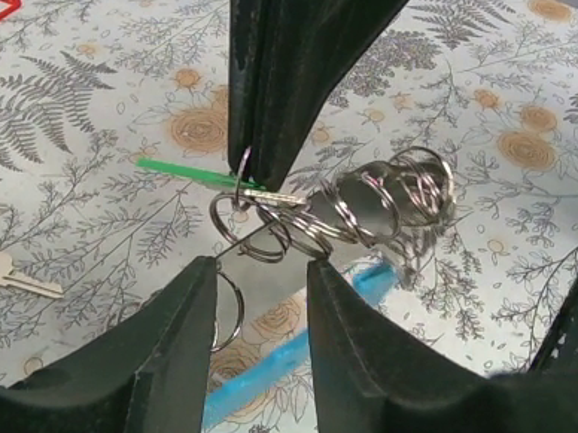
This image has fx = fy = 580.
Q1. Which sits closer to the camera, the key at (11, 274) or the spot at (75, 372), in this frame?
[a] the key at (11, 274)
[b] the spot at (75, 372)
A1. [b] the spot at (75, 372)

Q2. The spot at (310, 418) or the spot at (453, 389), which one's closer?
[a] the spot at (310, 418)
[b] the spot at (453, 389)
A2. [b] the spot at (453, 389)

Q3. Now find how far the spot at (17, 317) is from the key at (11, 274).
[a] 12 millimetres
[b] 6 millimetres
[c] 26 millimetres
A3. [c] 26 millimetres

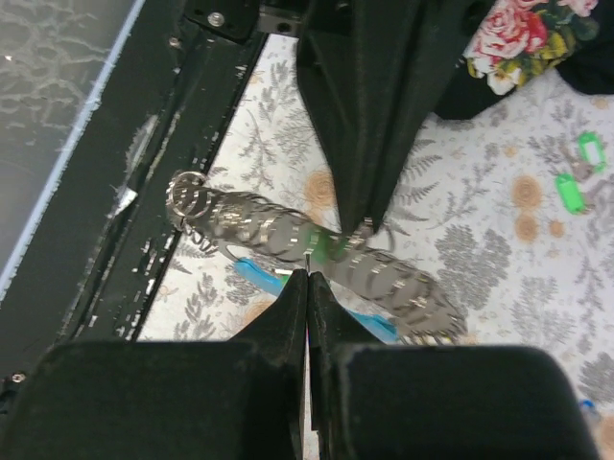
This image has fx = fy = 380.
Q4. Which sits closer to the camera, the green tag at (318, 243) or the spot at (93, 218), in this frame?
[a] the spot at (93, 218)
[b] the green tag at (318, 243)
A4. [b] the green tag at (318, 243)

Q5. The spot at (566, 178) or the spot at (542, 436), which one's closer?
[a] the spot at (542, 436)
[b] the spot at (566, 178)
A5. [a] the spot at (542, 436)

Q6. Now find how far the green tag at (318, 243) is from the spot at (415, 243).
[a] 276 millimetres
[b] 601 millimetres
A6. [a] 276 millimetres

